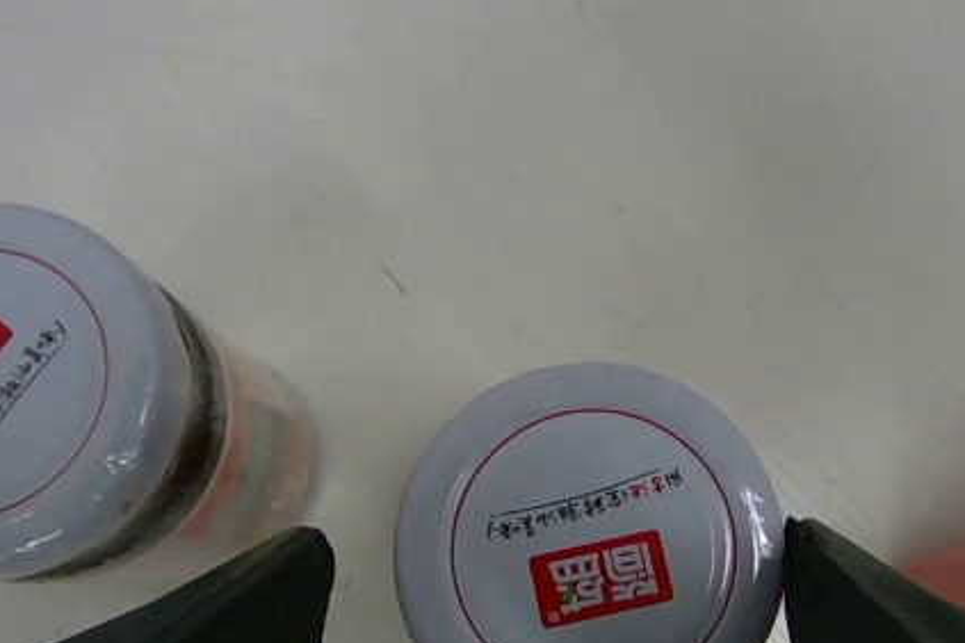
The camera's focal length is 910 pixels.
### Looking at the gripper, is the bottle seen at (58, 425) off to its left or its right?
Left

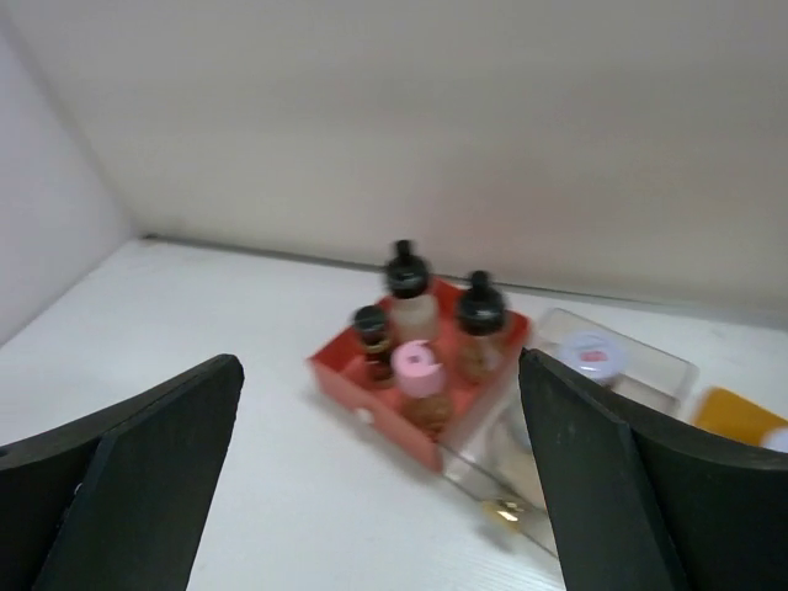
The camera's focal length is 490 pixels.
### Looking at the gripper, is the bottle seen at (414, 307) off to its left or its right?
Right

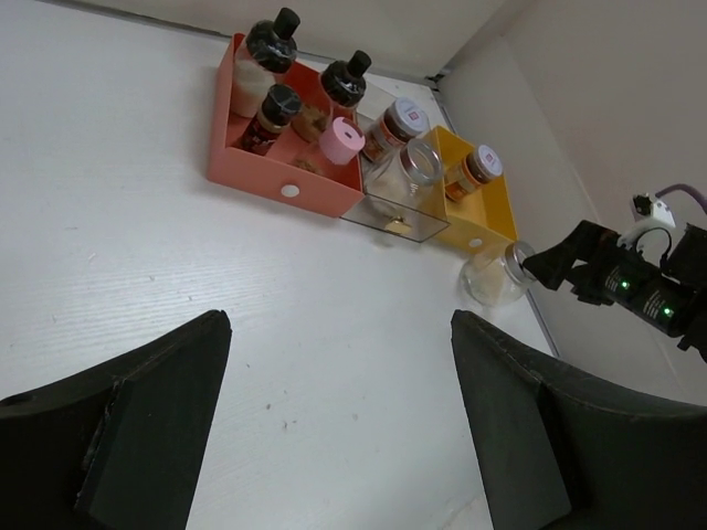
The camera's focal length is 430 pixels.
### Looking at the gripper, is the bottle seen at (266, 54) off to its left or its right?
Left

